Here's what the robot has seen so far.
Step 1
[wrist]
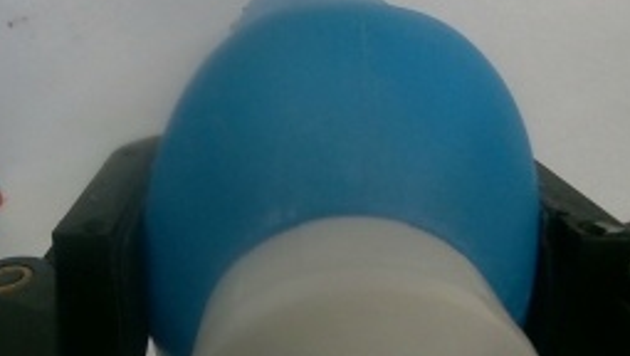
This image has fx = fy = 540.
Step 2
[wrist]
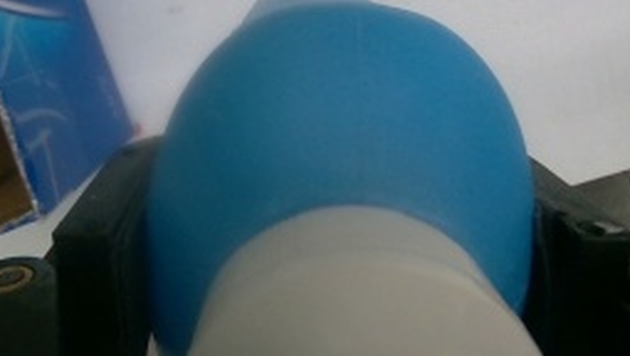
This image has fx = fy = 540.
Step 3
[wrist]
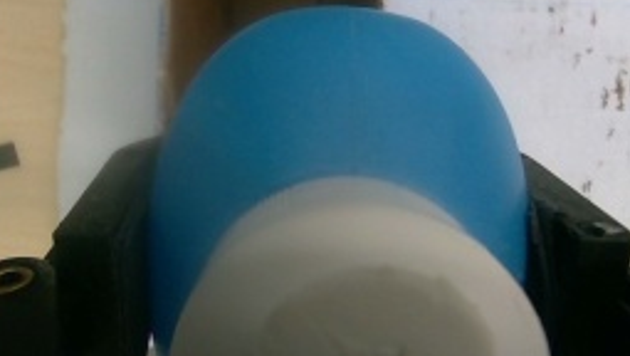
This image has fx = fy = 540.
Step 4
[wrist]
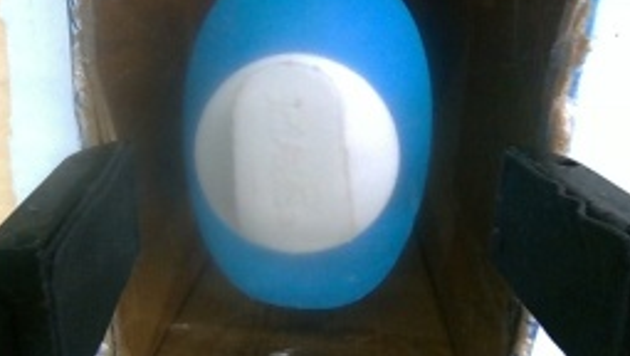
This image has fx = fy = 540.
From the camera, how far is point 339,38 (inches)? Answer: 3.7 inches.
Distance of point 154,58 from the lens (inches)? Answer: 5.6 inches.
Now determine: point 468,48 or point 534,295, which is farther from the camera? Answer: Point 468,48.
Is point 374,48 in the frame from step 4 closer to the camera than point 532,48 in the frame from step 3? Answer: Yes.
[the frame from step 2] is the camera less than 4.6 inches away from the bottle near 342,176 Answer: Yes.
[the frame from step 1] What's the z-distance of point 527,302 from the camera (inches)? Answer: 3.4 inches.
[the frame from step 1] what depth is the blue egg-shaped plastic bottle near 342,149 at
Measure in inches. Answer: 2.9 inches.
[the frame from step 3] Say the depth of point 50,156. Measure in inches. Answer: 17.0 inches.
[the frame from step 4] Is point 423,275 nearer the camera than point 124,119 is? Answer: No.
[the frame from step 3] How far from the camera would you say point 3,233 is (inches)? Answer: 17.6 inches.
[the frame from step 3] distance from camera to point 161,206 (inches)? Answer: 3.2 inches.
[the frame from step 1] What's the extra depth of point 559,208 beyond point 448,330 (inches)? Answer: 1.3 inches.
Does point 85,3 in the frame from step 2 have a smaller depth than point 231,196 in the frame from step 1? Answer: No.
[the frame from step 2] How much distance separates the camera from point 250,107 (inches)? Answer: 3.0 inches.
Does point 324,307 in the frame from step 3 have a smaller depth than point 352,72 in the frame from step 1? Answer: Yes.
